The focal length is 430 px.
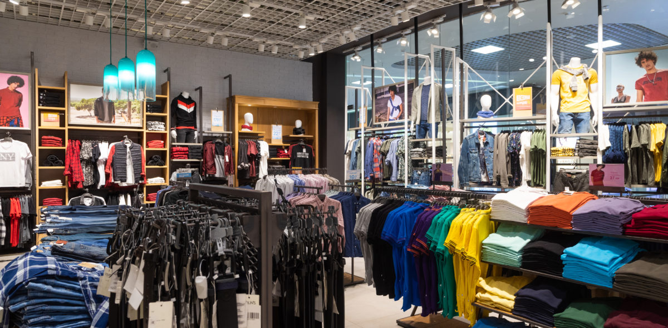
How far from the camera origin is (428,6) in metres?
6.31

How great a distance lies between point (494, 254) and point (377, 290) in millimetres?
1034

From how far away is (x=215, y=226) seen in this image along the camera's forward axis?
1.80m

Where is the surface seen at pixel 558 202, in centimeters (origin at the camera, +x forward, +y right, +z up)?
(256, 133, -23)

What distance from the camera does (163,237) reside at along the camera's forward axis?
173 cm

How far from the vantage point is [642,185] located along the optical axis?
480cm

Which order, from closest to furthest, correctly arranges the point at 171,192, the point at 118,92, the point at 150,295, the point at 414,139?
1. the point at 150,295
2. the point at 118,92
3. the point at 171,192
4. the point at 414,139

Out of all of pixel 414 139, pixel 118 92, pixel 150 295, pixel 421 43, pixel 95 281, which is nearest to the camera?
pixel 150 295

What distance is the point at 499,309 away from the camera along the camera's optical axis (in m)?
2.67

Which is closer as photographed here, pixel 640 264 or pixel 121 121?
pixel 640 264

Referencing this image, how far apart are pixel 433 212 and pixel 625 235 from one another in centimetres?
115

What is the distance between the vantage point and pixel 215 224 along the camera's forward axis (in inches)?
70.9

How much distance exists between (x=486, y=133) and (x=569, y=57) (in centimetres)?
168

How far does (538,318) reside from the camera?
2.49 metres

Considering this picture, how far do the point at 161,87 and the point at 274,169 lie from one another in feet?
9.64

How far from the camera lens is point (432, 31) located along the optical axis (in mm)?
6613

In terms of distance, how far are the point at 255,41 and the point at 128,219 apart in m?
6.40

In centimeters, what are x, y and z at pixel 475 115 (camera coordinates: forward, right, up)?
(703, 231, 79)

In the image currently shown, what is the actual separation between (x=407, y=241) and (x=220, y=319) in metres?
1.83

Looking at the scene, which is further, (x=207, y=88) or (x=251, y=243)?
(x=207, y=88)

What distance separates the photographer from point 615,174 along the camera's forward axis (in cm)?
261

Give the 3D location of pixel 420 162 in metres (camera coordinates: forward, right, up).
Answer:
(6.47, 1.30, 0.02)
